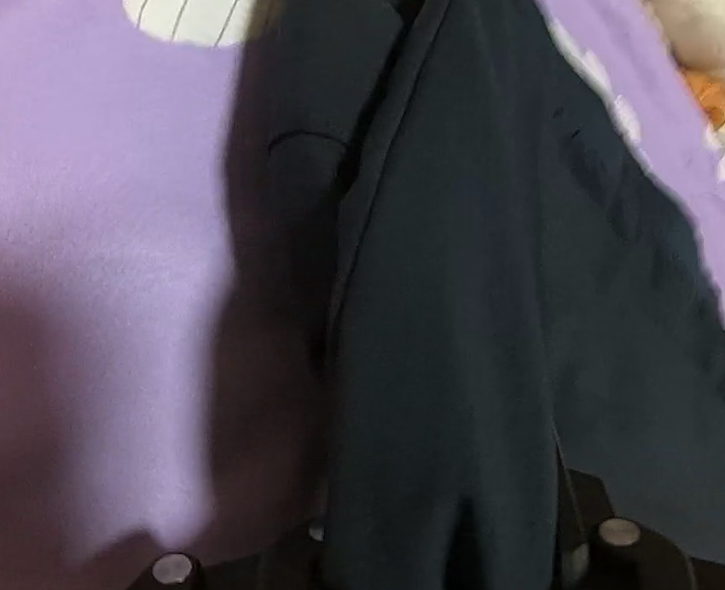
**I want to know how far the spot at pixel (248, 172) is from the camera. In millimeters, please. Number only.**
127

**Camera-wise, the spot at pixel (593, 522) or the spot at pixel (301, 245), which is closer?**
spot at pixel (593, 522)

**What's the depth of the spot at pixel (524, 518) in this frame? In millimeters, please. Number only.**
80

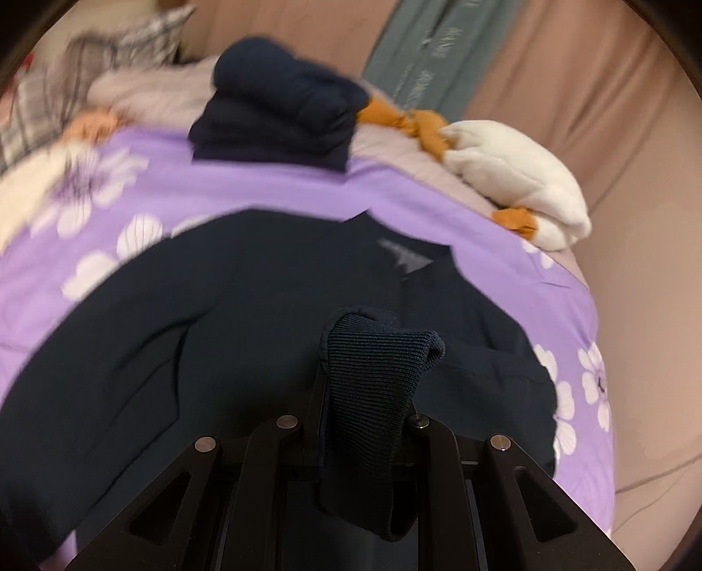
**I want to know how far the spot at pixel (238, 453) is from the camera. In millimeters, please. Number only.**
65

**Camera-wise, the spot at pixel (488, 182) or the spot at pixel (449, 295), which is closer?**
spot at pixel (449, 295)

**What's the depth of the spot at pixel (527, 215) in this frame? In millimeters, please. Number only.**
508

